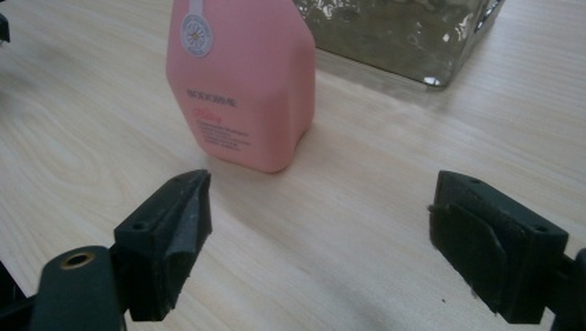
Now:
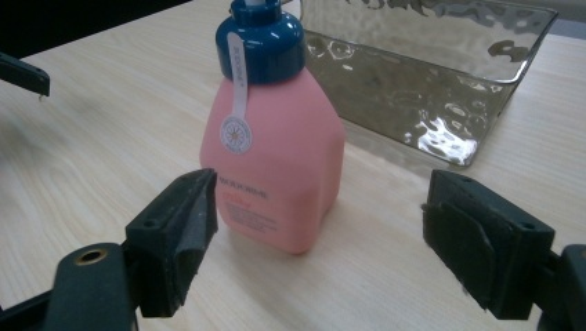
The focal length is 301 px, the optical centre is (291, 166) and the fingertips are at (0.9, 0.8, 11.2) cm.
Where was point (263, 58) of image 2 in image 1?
out of view
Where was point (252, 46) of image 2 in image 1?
out of view
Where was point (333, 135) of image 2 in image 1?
[301, 42]
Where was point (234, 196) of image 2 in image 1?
[204, 111]
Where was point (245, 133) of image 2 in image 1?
[205, 31]
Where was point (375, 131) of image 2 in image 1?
[352, 59]
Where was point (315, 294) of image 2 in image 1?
[294, 208]
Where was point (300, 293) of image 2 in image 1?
[278, 207]
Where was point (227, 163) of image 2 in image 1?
[191, 70]
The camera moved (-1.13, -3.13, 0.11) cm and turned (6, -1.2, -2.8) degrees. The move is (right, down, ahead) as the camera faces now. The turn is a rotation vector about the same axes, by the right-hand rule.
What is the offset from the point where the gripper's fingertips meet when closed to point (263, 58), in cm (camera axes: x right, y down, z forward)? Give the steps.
Match in image 1: out of view, so can't triangulate
Depth ≈ 11.7 cm
Right of the camera = (x - centre x) × depth / focal length = (263 - 291) × 11.7 / 301 = -1.1 cm
Down from the camera = (y - centre y) × depth / focal length = (58 - 166) × 11.7 / 301 = -4.2 cm
From the fingertips = (right, down, depth) - fingertips = (-1.1, -4.2, 11.7) - (0.9, 0.8, 11.2) = (-2.0, -5.0, 0.5) cm
Between the fingers? no
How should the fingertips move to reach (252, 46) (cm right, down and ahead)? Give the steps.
Match in image 1: out of view, so can't triangulate
Depth ≈ 11.5 cm
Right of the camera = (x - centre x) × depth / focal length = (252 - 291) × 11.5 / 301 = -1.5 cm
Down from the camera = (y - centre y) × depth / focal length = (46 - 166) × 11.5 / 301 = -4.6 cm
From the fingertips = (right, down, depth) - fingertips = (-1.5, -4.6, 11.5) - (0.9, 0.8, 11.2) = (-2.4, -5.4, 0.3) cm
Between the fingers? no
